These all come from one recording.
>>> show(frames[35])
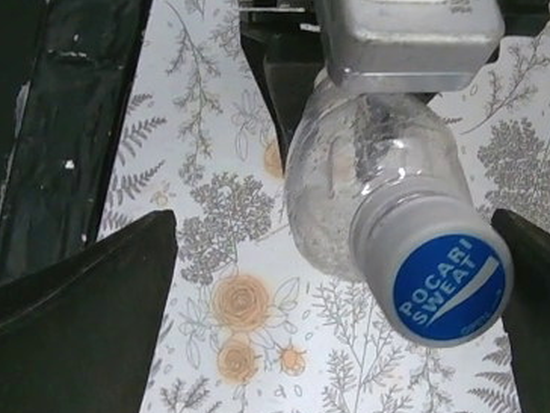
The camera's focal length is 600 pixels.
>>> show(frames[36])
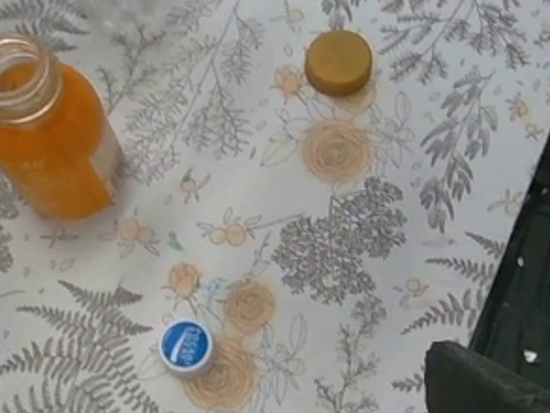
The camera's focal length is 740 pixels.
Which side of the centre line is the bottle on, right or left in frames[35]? Right.
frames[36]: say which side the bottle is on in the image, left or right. Left.
